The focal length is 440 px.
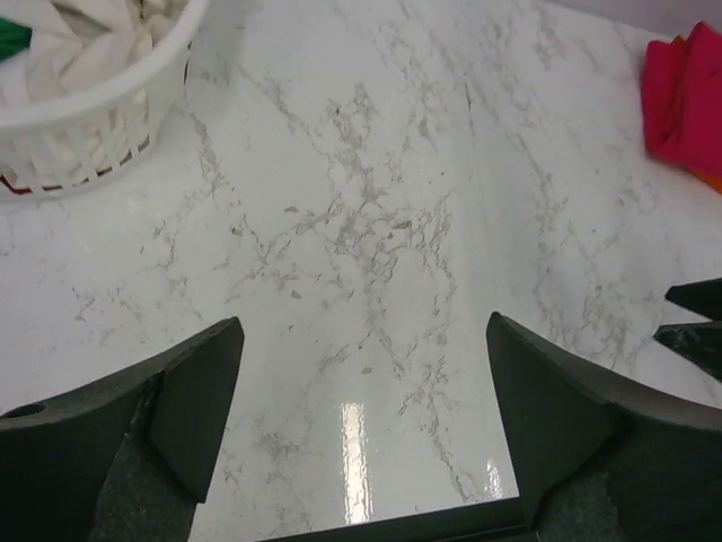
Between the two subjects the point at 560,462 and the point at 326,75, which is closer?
the point at 560,462

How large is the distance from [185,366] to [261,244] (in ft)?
1.15

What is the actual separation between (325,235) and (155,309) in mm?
180

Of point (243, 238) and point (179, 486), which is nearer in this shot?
point (179, 486)

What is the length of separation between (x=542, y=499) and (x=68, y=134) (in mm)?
356

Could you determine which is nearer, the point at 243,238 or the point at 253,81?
the point at 243,238

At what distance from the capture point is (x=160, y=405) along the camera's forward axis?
9.2 cm

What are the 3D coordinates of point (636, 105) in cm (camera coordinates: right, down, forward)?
(43.5, -26.9, 70.5)

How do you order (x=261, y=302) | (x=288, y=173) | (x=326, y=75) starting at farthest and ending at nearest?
1. (x=326, y=75)
2. (x=288, y=173)
3. (x=261, y=302)

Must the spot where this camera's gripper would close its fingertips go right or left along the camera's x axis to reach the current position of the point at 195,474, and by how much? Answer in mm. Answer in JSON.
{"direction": "left", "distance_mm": 42}

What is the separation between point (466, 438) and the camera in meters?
0.46

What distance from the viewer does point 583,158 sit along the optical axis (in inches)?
24.87

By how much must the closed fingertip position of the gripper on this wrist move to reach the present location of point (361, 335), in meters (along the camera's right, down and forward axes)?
(-0.004, 0.046, 0.305)

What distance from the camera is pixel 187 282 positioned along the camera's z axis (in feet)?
1.35

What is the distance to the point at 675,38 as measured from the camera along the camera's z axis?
2.334ft

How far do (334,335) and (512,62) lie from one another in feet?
1.58

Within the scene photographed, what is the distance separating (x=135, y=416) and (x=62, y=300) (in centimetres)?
36.6

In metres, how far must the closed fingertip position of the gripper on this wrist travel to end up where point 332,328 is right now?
0.30

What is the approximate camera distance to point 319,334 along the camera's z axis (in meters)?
0.44

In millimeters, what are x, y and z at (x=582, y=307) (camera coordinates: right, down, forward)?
(273, 44, 559)

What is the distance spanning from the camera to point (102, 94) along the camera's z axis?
28.6 cm

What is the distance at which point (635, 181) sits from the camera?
656 mm

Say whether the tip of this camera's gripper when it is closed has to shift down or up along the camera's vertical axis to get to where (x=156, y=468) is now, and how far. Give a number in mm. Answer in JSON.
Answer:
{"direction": "down", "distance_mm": 22}

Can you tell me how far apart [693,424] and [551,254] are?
537mm

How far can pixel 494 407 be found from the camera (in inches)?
18.99

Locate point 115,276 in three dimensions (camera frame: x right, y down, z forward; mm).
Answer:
(-226, 3, 394)

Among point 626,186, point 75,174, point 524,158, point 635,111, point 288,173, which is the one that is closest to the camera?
point 75,174
